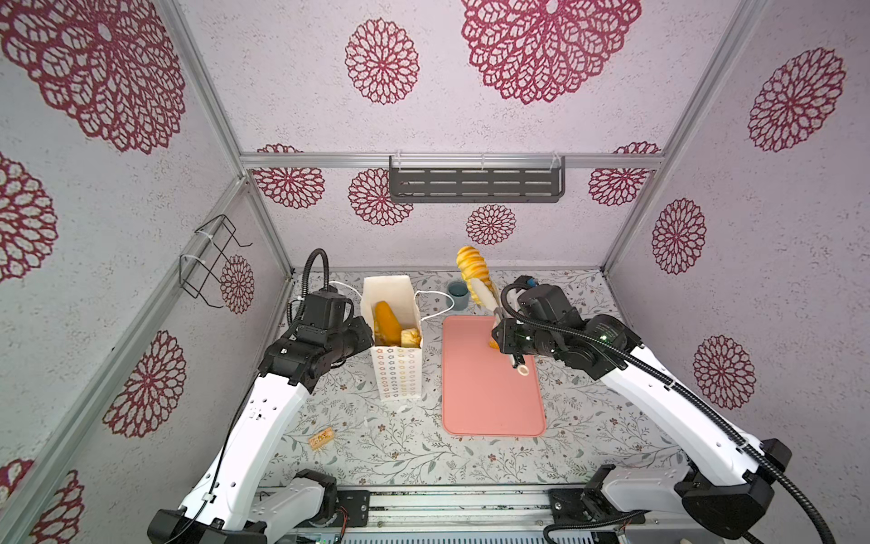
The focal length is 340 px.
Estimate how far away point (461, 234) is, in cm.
118.1
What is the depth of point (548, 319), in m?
0.51
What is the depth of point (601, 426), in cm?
87.6
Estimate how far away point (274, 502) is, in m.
0.53
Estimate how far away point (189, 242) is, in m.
0.78
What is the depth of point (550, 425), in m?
0.88
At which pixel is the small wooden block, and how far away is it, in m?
(324, 435), 0.847 m
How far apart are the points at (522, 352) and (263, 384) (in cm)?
43.1
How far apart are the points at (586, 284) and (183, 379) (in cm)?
121.7
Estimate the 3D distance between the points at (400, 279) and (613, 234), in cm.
80.2
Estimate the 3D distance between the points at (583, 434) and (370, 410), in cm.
55.9
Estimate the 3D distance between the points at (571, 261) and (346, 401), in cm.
93.8
